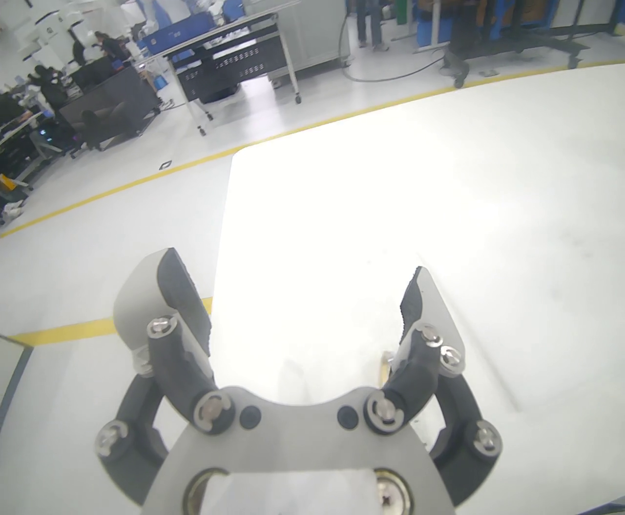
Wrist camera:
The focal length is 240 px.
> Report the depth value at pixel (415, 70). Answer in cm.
207 centimeters.
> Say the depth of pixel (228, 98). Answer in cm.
286 centimeters.
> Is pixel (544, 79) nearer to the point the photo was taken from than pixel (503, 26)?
Yep.
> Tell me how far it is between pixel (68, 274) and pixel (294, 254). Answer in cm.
216 centimeters.
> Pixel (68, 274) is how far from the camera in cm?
162 centimeters.
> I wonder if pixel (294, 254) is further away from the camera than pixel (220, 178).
Nope.
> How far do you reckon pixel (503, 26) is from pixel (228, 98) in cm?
291 centimeters.
